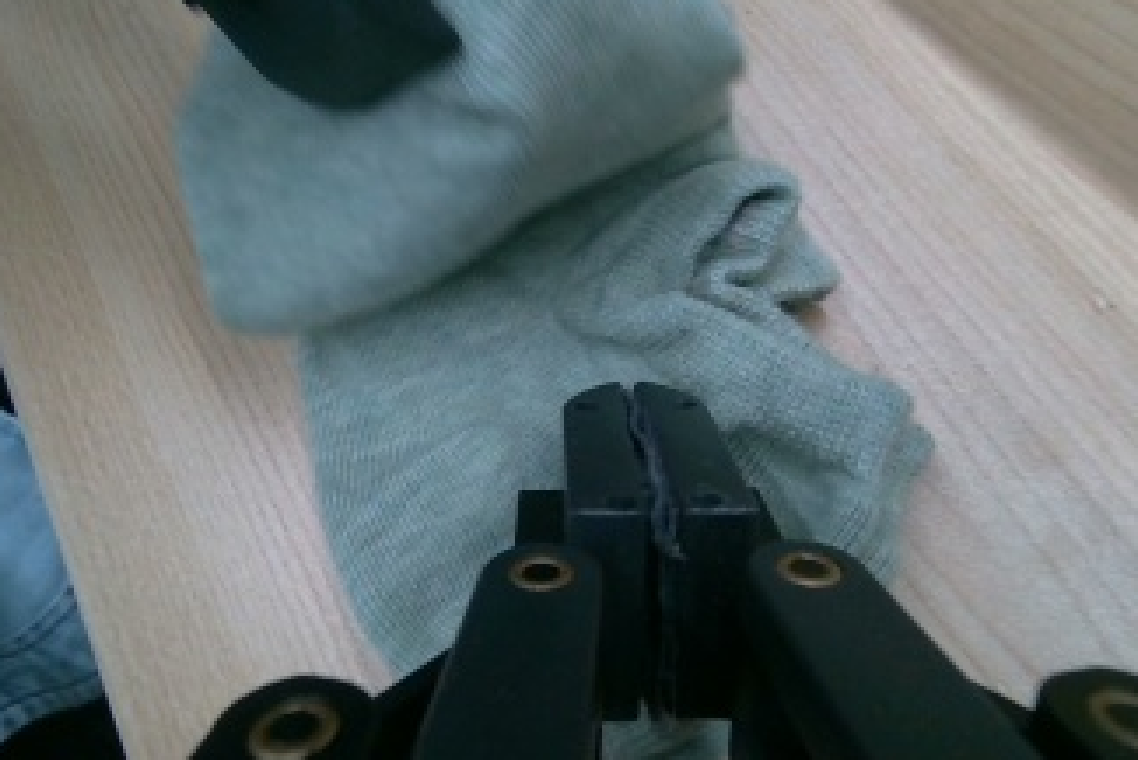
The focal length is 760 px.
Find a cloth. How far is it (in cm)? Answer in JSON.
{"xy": [554, 162], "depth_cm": 10.8}
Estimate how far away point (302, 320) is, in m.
0.120
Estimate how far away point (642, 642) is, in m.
0.073
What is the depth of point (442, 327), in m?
0.115
